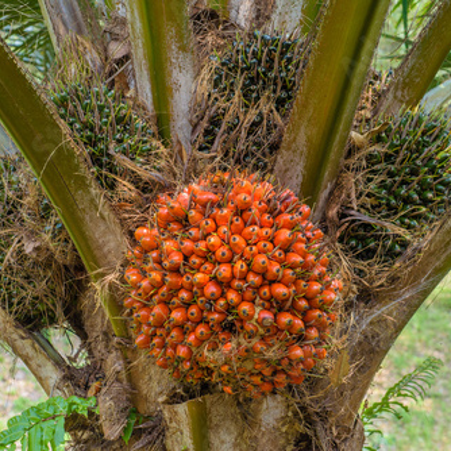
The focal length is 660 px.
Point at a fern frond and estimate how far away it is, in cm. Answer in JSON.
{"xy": [401, 394], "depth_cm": 119.5}
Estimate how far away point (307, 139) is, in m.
0.975
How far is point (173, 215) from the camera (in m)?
0.891
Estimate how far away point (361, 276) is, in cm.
103.7
